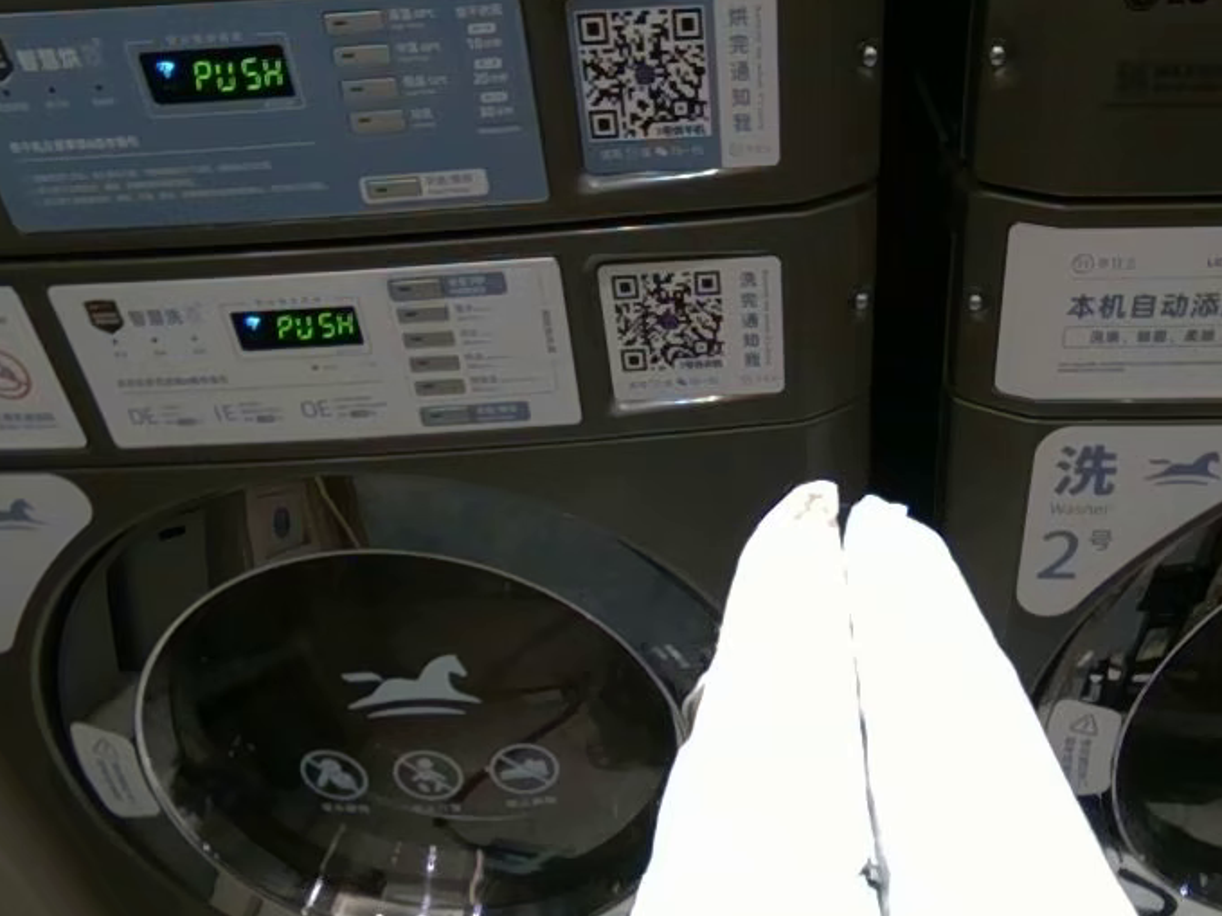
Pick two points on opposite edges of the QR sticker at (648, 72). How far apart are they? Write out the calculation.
True size: about 6.2 cm
Endpoints: (580, 76), (708, 70)
Apparent size = sqrt((708 - 580)^2 + (76 - 70)^2) = 128 px
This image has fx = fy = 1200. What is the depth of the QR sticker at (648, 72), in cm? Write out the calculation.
Depth = focal length * true size / apparent size = 1200 * 6.2 / 128 = 58.1 cm
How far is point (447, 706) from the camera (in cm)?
87.7
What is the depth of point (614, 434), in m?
0.709
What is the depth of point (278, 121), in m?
0.578
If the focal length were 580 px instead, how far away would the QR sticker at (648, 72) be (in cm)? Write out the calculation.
Depth = focal length * true size / apparent size = 580 * 6.2 / 128 = 28.1 cm
